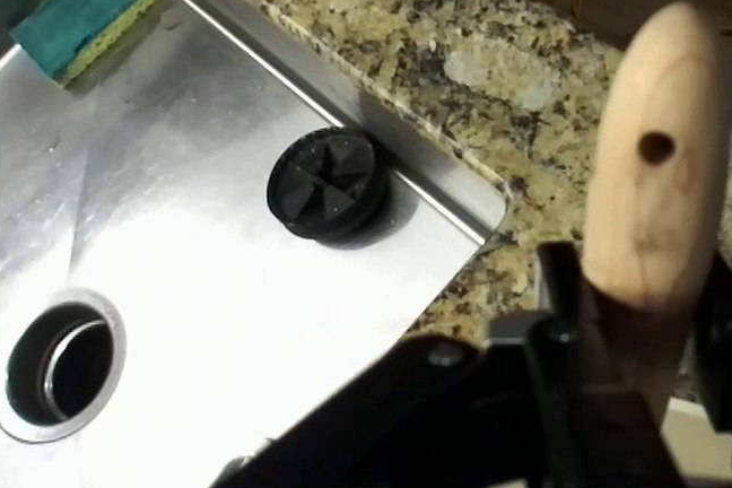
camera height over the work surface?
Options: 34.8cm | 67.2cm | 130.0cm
34.8cm
